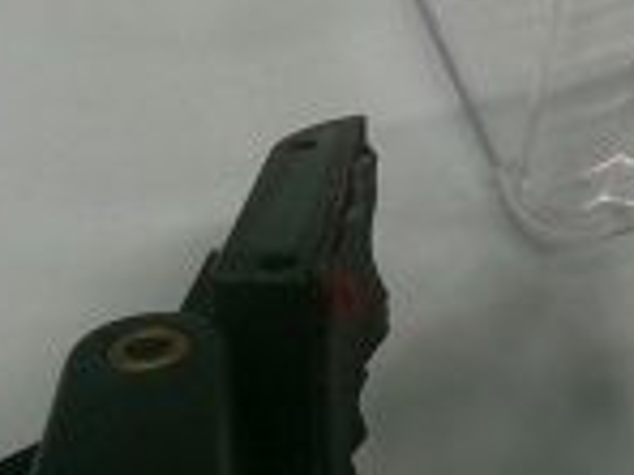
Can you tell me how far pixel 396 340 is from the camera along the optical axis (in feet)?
0.412

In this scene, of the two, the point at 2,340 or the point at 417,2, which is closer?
the point at 2,340

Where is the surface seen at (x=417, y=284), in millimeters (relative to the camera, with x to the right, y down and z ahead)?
(14, 6, 129)

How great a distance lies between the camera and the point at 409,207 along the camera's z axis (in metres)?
0.135

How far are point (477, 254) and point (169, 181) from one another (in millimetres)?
46

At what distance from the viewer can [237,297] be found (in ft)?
0.247

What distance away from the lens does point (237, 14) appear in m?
0.156

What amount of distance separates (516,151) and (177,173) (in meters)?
0.051

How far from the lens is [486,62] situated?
0.147 m

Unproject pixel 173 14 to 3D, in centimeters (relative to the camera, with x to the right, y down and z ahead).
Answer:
(-2.3, -3.7, 15.7)

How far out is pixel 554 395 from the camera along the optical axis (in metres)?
0.120

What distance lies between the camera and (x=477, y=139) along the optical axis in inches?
5.52

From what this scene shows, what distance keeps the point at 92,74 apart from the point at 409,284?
62 mm

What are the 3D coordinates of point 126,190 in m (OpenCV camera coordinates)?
(-0.027, -0.007, 0.140)

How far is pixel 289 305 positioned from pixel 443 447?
0.167ft

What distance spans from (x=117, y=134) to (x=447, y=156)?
0.165ft

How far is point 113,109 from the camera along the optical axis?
14.8 cm

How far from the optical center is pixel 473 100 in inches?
5.65

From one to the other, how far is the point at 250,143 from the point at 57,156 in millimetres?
29
